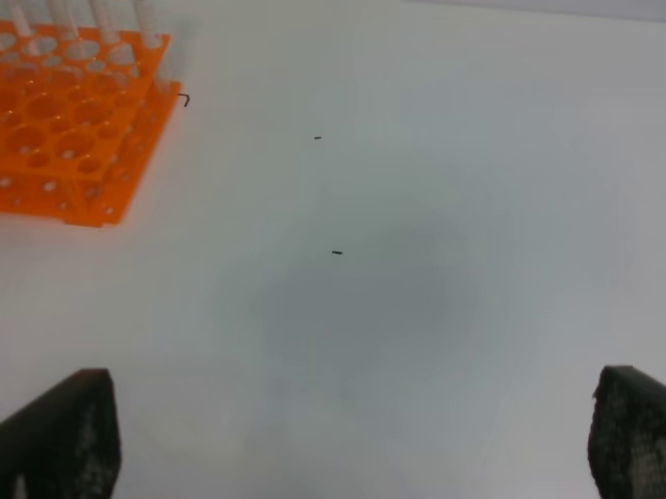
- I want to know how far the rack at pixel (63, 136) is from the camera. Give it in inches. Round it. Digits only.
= 18
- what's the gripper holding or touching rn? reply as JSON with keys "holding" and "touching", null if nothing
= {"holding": null, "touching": null}
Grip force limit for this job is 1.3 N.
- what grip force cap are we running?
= The grip force is capped at 1.3 N.
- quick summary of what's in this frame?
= An orange rack with a few clear tubes sits at the top left of a mostly bare pale surface with a few small dark marks, and dark gripper fingers show at the bottom corners.
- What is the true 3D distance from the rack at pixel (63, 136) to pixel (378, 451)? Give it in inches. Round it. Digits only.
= 12
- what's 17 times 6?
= 17 times 6 is 102.
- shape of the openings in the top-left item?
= round holes
